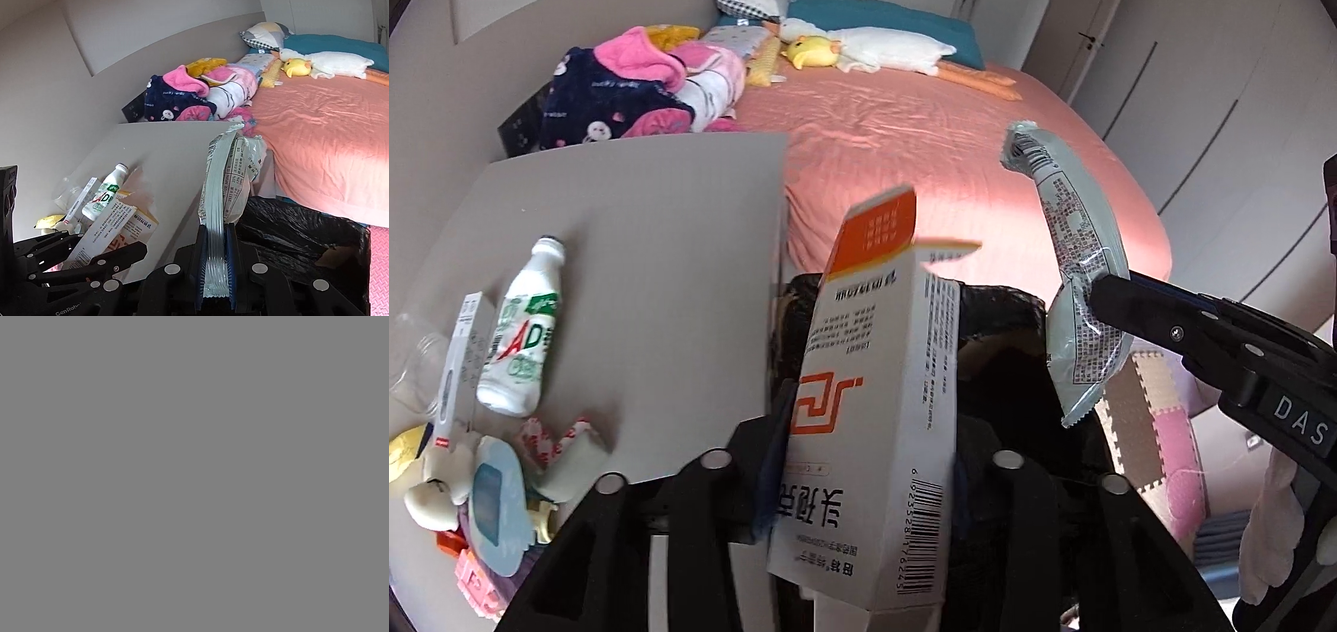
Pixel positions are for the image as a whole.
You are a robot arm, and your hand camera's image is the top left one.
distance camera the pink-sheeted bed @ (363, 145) ~61.6 cm
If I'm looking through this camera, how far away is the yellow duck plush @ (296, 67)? ~116.9 cm
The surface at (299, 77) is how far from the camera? ~117.8 cm
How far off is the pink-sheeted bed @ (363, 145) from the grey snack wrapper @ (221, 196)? ~84.9 cm
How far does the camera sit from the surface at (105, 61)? ~63.9 cm
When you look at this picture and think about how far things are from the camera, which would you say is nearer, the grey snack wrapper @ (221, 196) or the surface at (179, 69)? The grey snack wrapper @ (221, 196)
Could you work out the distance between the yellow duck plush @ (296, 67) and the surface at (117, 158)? ~129.0 cm
